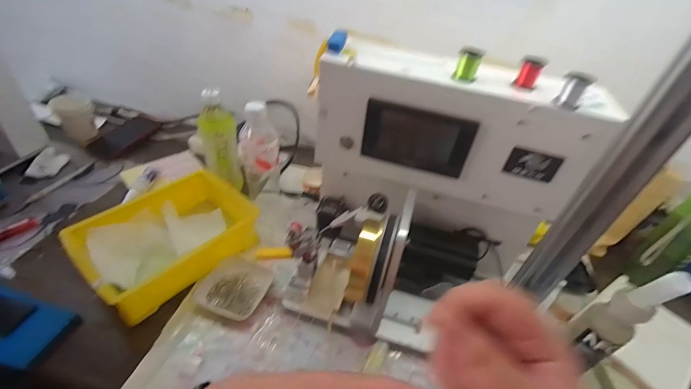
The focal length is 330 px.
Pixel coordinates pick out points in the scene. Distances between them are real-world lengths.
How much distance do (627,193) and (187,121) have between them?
35.83 inches

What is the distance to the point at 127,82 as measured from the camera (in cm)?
118.8

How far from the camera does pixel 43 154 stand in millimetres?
683

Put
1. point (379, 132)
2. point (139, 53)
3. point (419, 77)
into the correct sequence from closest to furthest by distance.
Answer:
point (419, 77), point (379, 132), point (139, 53)

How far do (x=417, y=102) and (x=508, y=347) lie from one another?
313mm

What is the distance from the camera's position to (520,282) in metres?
0.396

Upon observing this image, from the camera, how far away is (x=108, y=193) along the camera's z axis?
661 mm

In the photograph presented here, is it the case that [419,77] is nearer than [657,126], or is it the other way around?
[657,126]

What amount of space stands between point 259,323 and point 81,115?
64.6 centimetres

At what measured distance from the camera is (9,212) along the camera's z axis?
0.589m

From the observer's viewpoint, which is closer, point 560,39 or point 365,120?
point 365,120

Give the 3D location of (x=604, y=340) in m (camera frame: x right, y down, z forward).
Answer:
(0.320, 0.180, 0.395)

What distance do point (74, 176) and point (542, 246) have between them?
2.728 ft

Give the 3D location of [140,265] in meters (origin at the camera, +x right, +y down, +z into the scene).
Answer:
(-0.374, 0.130, 0.608)

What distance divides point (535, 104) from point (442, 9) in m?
0.332

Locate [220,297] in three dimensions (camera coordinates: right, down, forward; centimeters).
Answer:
(-19.0, 15.8, 50.5)

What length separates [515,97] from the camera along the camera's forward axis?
36.7 centimetres

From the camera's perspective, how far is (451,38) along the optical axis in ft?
2.007

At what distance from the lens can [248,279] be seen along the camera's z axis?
1.762 ft

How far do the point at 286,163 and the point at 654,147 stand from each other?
25.46 inches

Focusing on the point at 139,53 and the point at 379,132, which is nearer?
the point at 379,132

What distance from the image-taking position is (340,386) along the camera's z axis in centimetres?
23.4

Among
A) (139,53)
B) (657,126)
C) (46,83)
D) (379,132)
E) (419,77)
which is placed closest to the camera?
(657,126)
